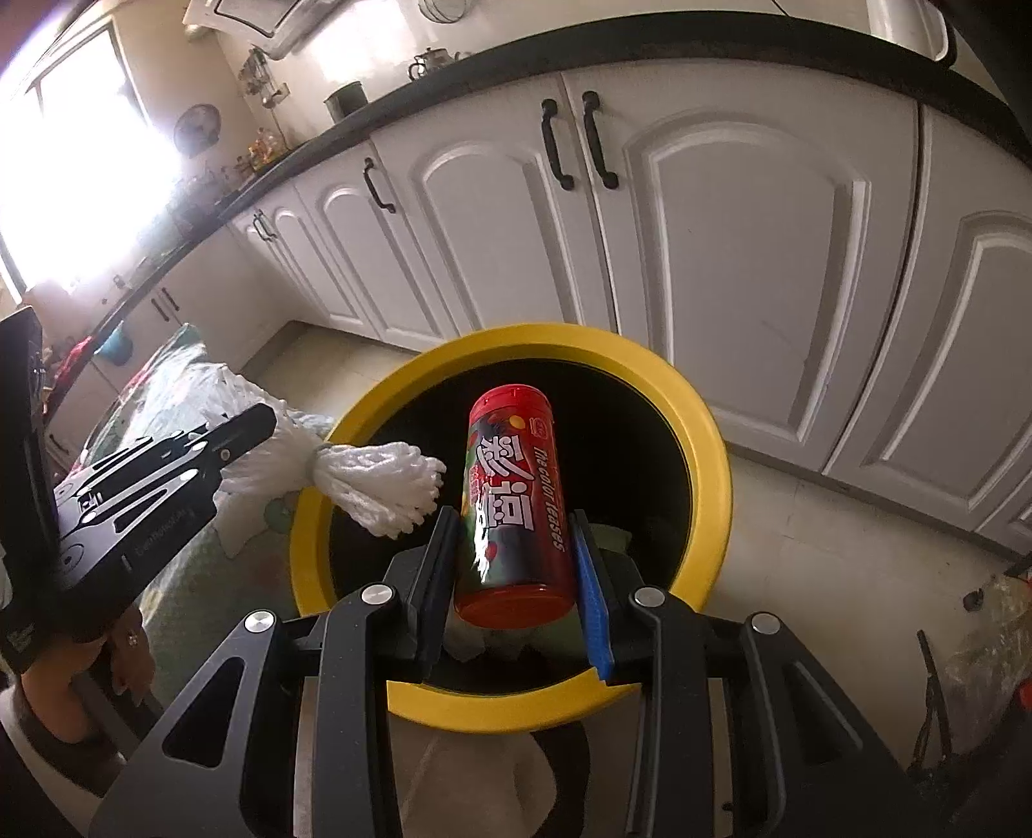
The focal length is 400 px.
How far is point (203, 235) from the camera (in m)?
1.151
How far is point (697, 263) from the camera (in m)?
0.428
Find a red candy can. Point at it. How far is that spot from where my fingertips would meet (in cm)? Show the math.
Where the fingertips would meet: pixel (516, 532), depth ~ 12.9 cm
Red candy can: pixel (514, 574), depth ~ 9.5 cm
Forward = object depth - fingertip depth = 9.5 - 12.9 = -3.4 cm
Right of the fingertips ~ -0.1 cm
Down from the fingertips ~ 0.2 cm
Distance = sqrt(forward**2 + right**2 + down**2) = sqrt((-3.4)**2 + (-0.1)**2 + 0.2**2) = 3.4 cm
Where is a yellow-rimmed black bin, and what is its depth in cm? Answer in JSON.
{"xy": [643, 457], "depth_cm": 27.7}
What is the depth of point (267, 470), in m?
0.169
